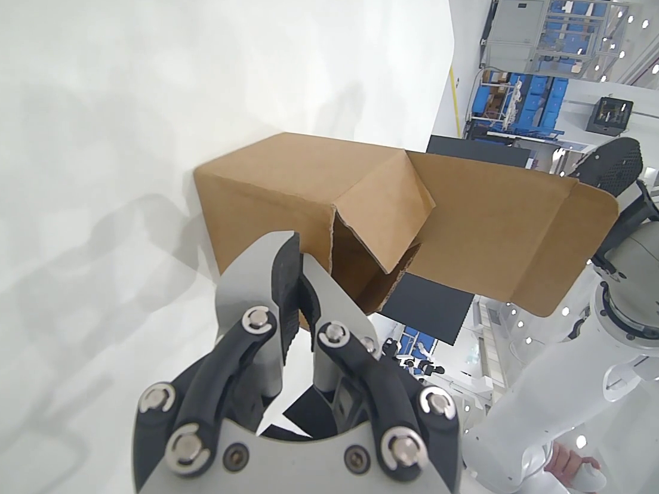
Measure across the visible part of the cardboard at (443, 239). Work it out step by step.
Actual size ≈ 20.0 cm
Edge pixels: (201, 202), (586, 262)
Size in the image = √((586 - 201)² + (262 - 202)²) = 390 px
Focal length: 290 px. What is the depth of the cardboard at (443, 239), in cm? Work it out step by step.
Depth = focal length · actual size / size in the image = 290 · 20.0 / 390 = 14.9 cm
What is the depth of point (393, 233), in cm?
13.2
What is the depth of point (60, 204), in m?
0.10
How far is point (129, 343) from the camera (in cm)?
14.6
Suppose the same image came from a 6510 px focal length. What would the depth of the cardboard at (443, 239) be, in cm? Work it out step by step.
Depth = focal length · actual size / size in the image = 6510 · 20.0 / 390 = 333.8 cm
